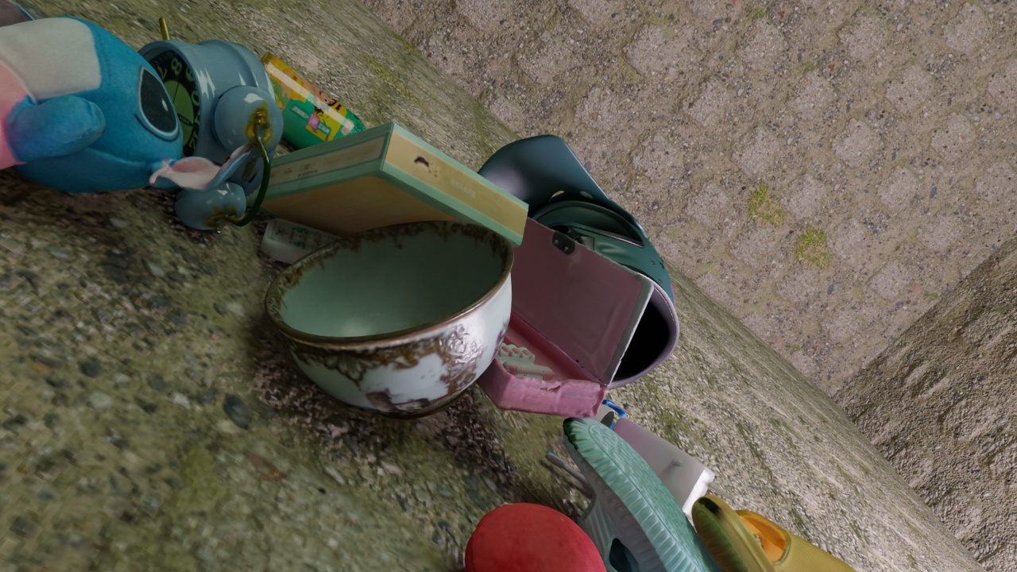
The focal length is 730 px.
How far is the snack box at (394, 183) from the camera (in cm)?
58.7
